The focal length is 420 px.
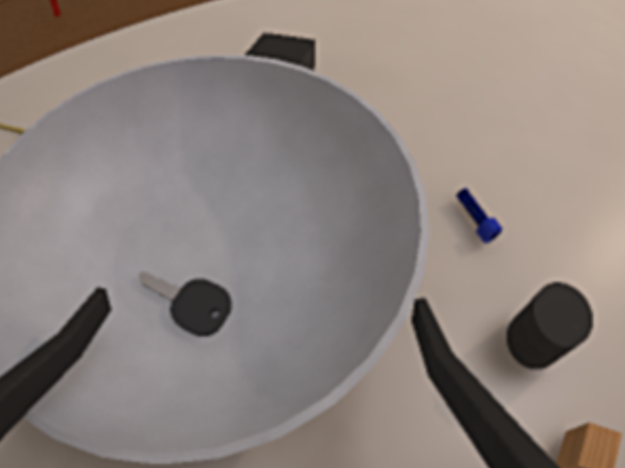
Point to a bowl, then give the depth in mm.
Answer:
[179, 210], 204 mm

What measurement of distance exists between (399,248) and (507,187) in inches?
4.36

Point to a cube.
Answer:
(590, 452)

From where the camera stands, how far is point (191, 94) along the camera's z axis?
21.4 cm

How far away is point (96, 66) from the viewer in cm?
29.2

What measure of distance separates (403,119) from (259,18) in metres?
0.181

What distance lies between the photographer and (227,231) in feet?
0.647

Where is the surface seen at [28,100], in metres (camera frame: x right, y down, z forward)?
(-0.230, -0.100, 0.267)

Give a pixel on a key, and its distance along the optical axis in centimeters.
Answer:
(193, 303), 17.1 centimeters

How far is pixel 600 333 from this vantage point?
0.551 ft

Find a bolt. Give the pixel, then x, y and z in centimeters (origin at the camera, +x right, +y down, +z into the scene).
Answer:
(477, 217), at (8.3, -0.7, 19.9)

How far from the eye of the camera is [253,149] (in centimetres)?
21.7

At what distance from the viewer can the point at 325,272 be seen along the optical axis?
178mm

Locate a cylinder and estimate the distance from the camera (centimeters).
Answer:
(549,327), 14.3 centimeters

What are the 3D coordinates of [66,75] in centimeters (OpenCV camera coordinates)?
(-20.7, -12.7, 28.6)

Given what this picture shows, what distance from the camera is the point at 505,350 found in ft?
0.548

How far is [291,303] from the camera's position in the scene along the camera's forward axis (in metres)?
0.175

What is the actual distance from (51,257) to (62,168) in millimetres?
49
